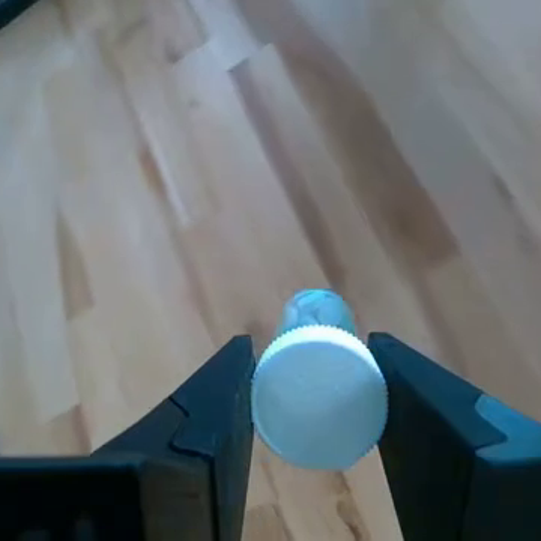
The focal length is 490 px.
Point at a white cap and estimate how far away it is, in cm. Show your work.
Location: (320, 397)
Edge pixels: (319, 326), (319, 468)
Size in pixels = 468 - 326 = 142 px
Real size ≈ 2.7 cm
Depth = focal length * real size / size in pixels = 490 * 2.7 / 142 = 9.3 cm
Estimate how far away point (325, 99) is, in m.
0.375
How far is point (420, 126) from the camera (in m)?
0.345
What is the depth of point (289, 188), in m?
0.369
